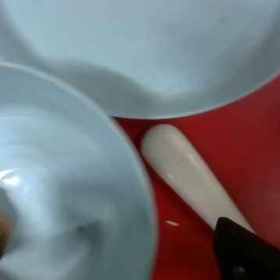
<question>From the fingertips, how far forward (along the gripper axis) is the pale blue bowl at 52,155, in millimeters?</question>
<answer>About 34mm</answer>
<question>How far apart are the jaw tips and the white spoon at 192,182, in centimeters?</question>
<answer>About 5.7cm</answer>
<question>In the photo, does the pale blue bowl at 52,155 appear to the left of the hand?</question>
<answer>Yes</answer>
